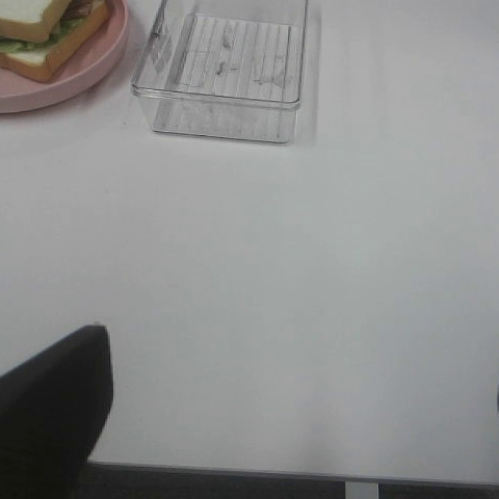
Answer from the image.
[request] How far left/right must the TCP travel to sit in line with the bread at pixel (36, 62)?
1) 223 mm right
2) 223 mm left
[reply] 2)
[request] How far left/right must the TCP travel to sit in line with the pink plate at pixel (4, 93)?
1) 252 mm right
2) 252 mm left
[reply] 2)
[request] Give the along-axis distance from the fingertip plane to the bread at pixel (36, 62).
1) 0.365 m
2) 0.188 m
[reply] 1)
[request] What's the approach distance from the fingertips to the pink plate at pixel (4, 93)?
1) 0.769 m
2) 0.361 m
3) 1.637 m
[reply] 2)
